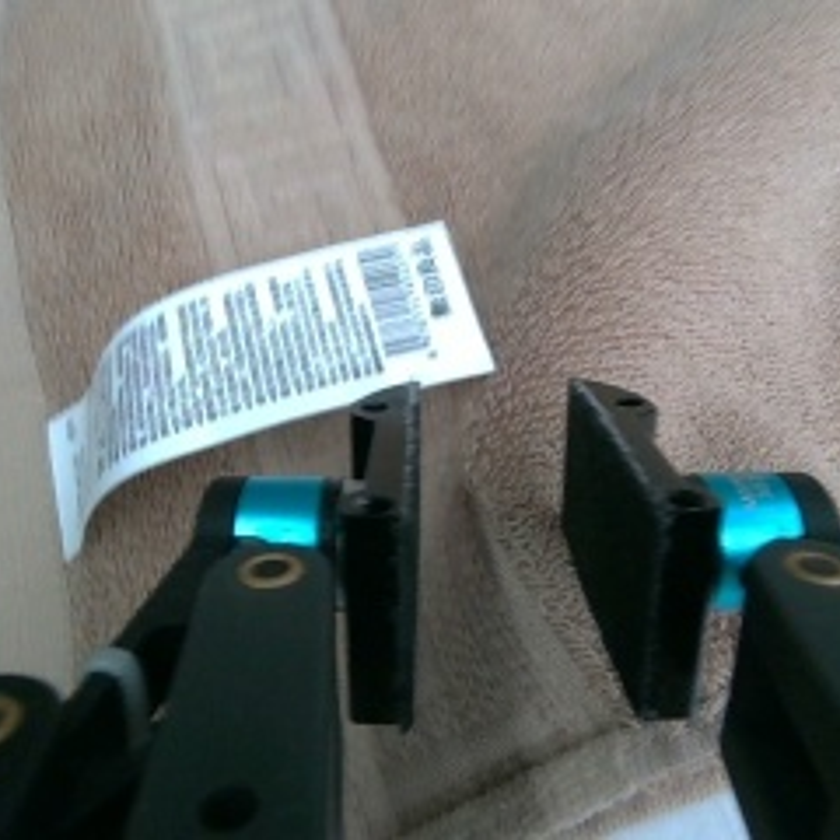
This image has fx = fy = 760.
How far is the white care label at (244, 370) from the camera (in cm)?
15.8
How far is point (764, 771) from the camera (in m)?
0.067
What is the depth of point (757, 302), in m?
0.159
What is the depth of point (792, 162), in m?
0.173
